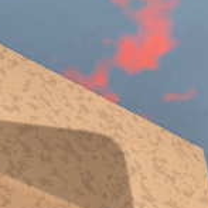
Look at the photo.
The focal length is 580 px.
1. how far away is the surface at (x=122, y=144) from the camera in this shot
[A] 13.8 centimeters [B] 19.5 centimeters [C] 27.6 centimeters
[A]
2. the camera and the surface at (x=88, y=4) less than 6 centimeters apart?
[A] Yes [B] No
[B]
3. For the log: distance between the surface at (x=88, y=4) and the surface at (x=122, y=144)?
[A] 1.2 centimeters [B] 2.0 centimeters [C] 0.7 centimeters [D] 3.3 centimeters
[D]
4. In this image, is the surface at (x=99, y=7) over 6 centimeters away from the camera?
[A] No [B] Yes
[B]
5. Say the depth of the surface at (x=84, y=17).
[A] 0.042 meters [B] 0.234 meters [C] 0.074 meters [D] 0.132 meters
[D]
